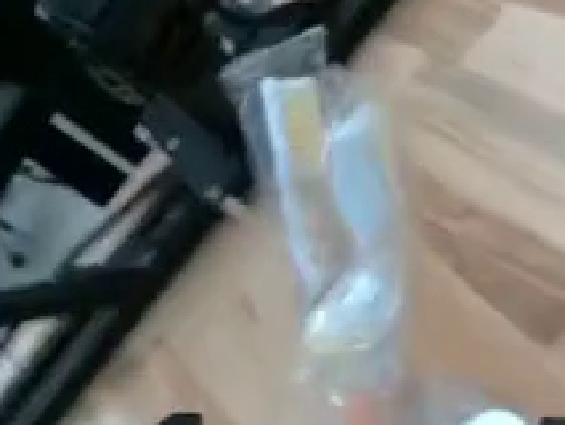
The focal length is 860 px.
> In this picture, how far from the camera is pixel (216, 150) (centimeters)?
About 57.8cm.
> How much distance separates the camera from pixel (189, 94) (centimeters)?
About 55.7cm.
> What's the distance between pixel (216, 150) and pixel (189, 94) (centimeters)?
About 4.3cm.
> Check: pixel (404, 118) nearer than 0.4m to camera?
Nope.
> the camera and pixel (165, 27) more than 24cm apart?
Yep.
